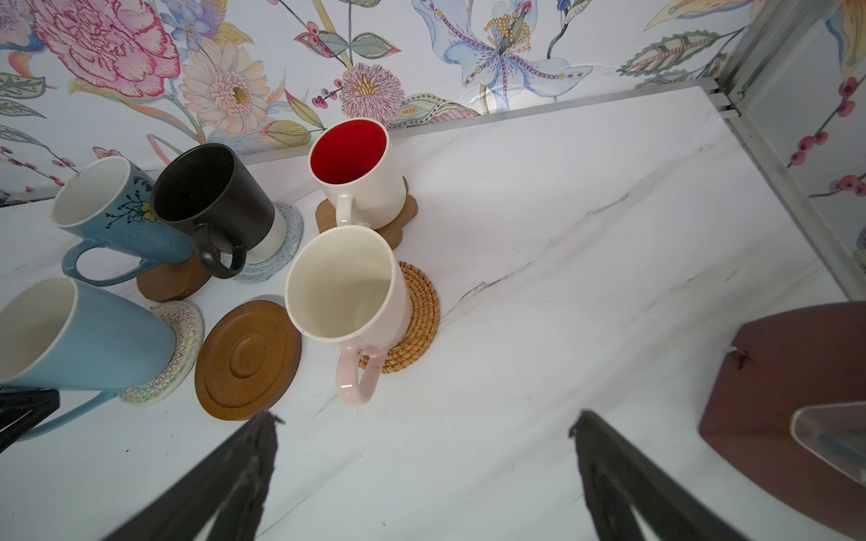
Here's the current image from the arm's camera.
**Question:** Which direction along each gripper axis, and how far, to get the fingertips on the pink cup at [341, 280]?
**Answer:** Left 7.4 centimeters, down 4.6 centimeters and forward 16.6 centimeters

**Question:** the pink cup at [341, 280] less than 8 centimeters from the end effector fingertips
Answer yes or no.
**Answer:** No

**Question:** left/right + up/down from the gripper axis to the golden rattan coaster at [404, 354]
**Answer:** Left 2.0 centimeters and down 11.2 centimeters

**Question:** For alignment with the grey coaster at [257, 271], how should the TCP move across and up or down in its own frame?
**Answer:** Left 19.6 centimeters and down 8.2 centimeters

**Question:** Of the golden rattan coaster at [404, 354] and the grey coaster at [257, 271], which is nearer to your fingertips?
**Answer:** The golden rattan coaster

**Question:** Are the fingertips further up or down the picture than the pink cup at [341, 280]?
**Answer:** Down

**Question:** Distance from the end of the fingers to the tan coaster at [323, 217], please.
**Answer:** 31.8 centimeters

